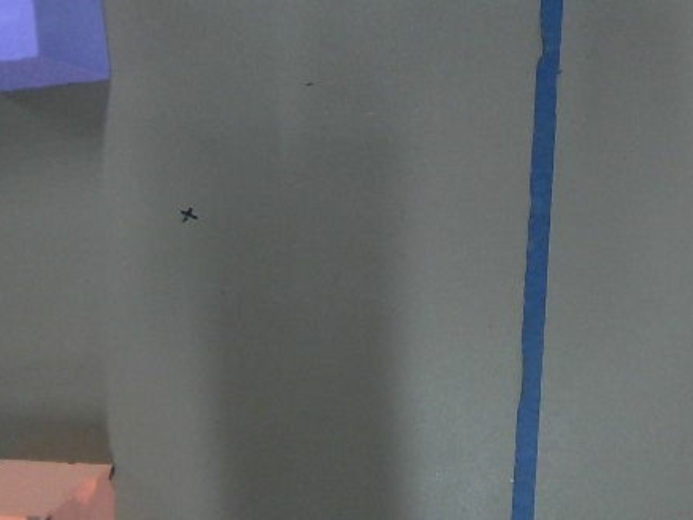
How far is the spot at 325,354 from where the picture was taken (inches)? A rough figure will do. Just the number.
=> 14
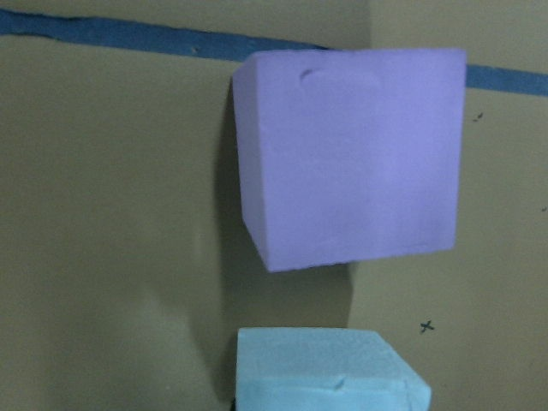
How far is the spot at 184,142 from where the picture was taken (inches)? A rough figure will do. Just the number.
=> 6
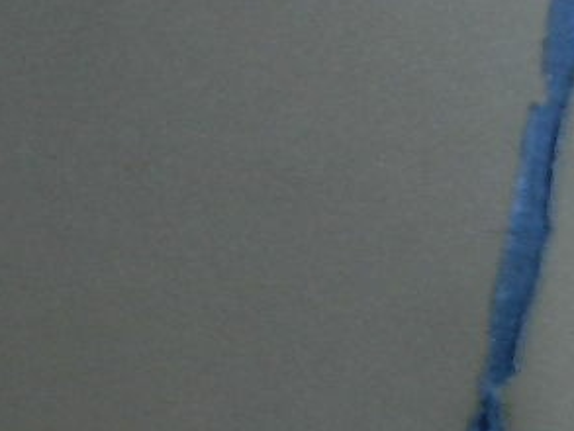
How far is the spot at 157,6 from where the picture was taken (inches)? A rough figure will do. Just the number.
=> 7
